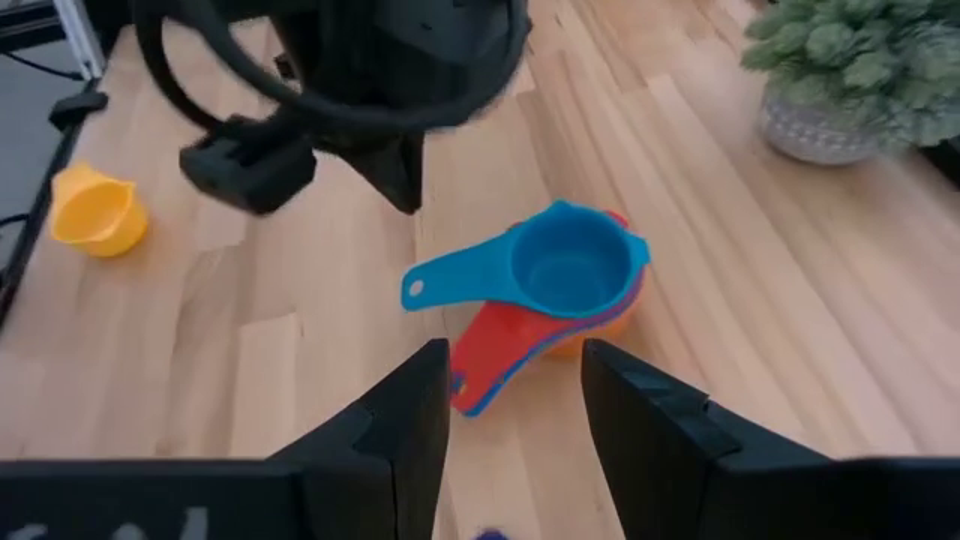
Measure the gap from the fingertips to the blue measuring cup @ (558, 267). Roughly 201 mm.
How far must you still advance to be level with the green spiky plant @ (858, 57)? It's 213 mm.
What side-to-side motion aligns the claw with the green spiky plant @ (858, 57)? Probably 215 mm right.
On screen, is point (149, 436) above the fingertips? No.
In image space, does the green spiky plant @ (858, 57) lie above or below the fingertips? In the frame, the green spiky plant @ (858, 57) is above the fingertips.
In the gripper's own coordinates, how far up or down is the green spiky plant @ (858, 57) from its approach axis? That's 75 mm up, gripper frame.
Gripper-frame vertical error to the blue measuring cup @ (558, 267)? Move the gripper 48 mm down.
